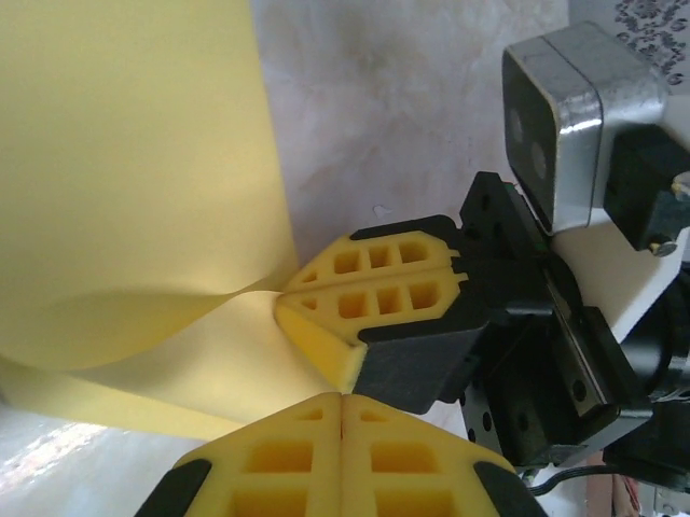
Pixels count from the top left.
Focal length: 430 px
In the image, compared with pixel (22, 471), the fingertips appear higher.
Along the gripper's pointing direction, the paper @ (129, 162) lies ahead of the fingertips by 4.5 cm.
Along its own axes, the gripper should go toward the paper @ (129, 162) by 5.8 cm to the left and 4.6 cm up.
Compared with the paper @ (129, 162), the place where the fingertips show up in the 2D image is lower.
